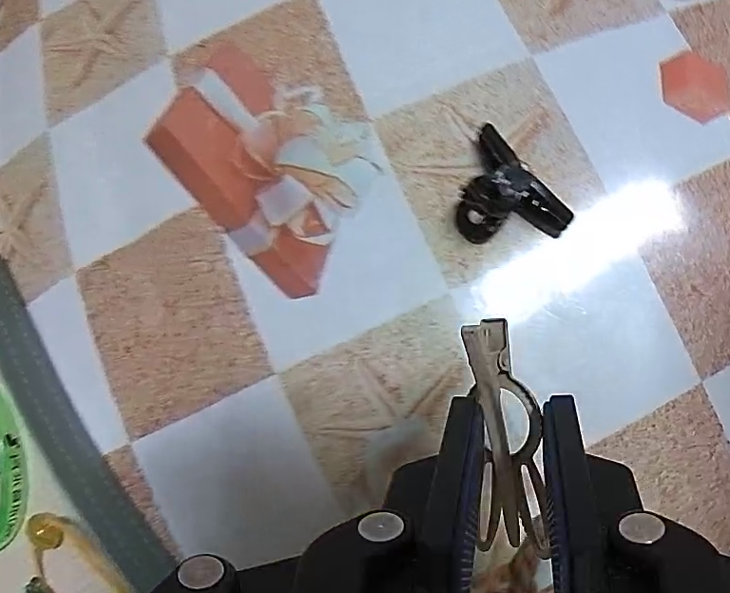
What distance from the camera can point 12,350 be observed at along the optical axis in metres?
0.182

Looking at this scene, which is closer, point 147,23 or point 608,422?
point 608,422

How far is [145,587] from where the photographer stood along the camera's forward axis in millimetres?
158

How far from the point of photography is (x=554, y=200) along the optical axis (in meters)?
0.174

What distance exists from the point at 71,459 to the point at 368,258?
4.85 inches

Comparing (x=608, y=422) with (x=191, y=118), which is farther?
(x=191, y=118)

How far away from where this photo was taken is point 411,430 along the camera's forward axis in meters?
0.184

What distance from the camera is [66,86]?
221mm

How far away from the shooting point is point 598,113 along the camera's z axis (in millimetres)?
189

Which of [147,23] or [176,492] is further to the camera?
[147,23]

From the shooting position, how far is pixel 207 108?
20.9cm

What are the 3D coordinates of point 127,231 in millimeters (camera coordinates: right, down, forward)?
(-90, -22, 207)

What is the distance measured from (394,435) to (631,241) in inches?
4.01

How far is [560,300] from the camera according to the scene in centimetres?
18.3

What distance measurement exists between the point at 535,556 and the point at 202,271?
0.480ft

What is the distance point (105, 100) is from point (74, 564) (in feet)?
0.584

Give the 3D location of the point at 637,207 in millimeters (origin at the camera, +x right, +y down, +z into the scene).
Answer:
(92, -30, 183)

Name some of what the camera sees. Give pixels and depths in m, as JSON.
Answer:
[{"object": "tray", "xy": [24, 364], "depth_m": 0.184}, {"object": "metal hair clip", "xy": [497, 403], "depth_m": 0.119}]
